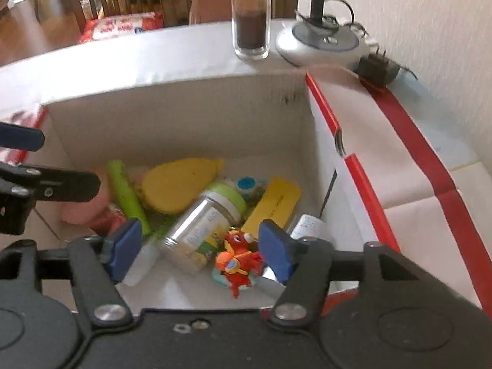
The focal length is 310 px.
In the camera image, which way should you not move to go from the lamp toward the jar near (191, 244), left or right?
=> Right
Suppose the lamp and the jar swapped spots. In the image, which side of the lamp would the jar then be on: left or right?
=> Right
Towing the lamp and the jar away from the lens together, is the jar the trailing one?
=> Yes
